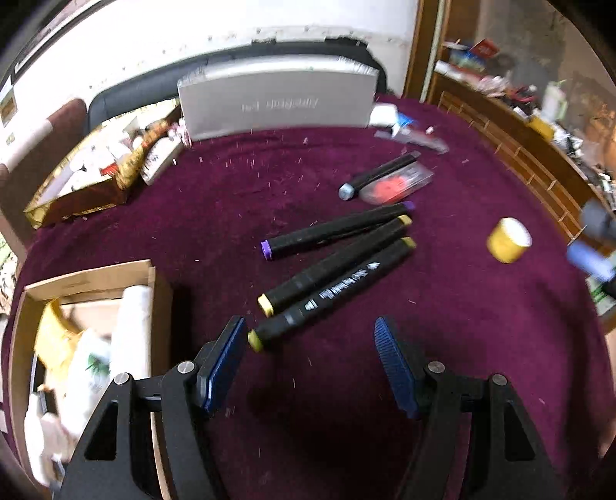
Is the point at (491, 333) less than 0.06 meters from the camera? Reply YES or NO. NO
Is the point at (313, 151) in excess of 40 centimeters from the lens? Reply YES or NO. NO
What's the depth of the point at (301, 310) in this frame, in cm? 14.7 centimeters
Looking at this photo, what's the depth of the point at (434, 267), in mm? 187 millimeters
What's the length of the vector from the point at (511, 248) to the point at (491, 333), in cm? 9.6 centimeters
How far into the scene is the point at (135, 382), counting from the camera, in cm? 6.3 centimeters
